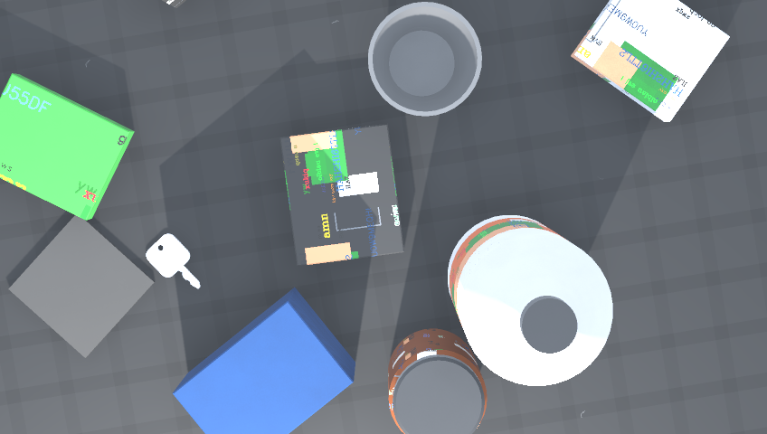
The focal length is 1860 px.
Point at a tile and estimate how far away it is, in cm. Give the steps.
Position in the image: (81, 285)
Endpoints: (47, 323), (116, 246)
Size in pixels = √((116 − 47)² + (323 − 246)²) = 103 px
Actual size ≈ 7.3 cm
Depth = focal length × actual size ÷ size in pixels = 1860 × 7.3 ÷ 103 = 131.8 cm
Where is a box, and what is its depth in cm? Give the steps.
Position in the image: (269, 373)
Endpoints: (231, 337), (300, 423)
Size in pixels = √((300 − 231)² + (423 − 337)²) = 110 px
Actual size ≈ 7.3 cm
Depth = focal length × actual size ÷ size in pixels = 1860 × 7.3 ÷ 110 = 123.4 cm
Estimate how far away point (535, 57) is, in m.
1.30
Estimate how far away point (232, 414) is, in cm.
121.6
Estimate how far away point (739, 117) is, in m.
1.31
